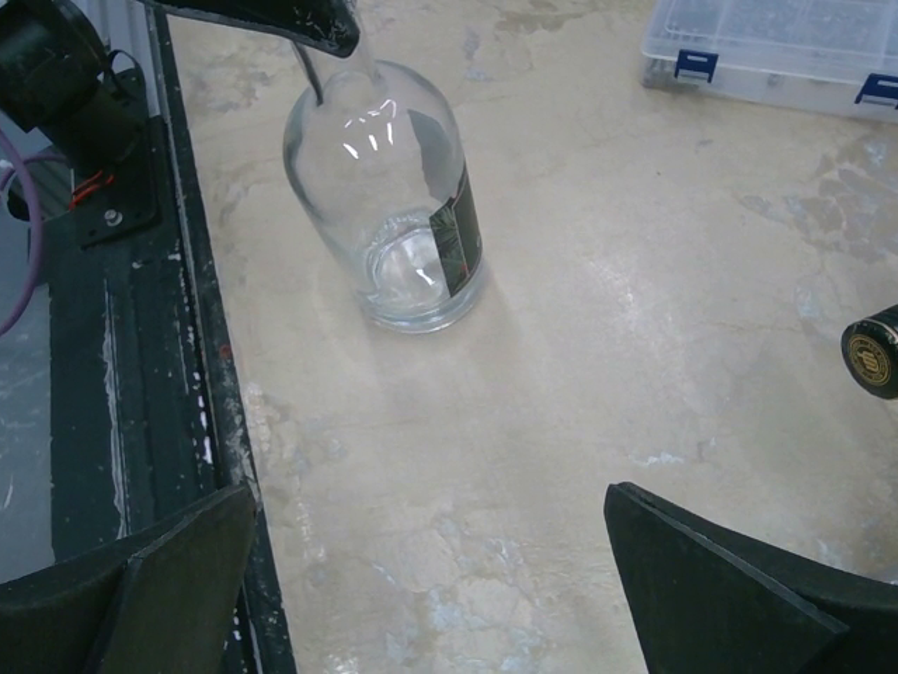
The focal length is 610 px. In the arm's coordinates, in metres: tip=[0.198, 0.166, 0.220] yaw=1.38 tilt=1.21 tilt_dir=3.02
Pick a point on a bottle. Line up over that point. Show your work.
Bottle: pixel (372, 141)
Where the gripper would land: (500, 583)
Error right in the picture: about -0.037 m
Error up in the picture: about 0.174 m
Picture right, in the arm's axes = (cos(yaw), sin(yaw)) = (cos(1.38), sin(1.38)) = (0.190, 0.982)
Picture up, in the arm's axes = (-sin(yaw), cos(yaw)) = (-0.982, 0.190)
Move = error right * picture right + error up * picture up = -0.037 * (0.190, 0.982) + 0.174 * (-0.982, 0.190) = (-0.178, -0.003) m
New position = tip + move = (0.198, 0.166) + (-0.178, -0.003) = (0.020, 0.163) m
Length of the move = sqrt((-0.178)^2 + (-0.003)^2) = 0.178 m
Lined up already (within 0.02 m)? 0.178 >= 0.02, so no
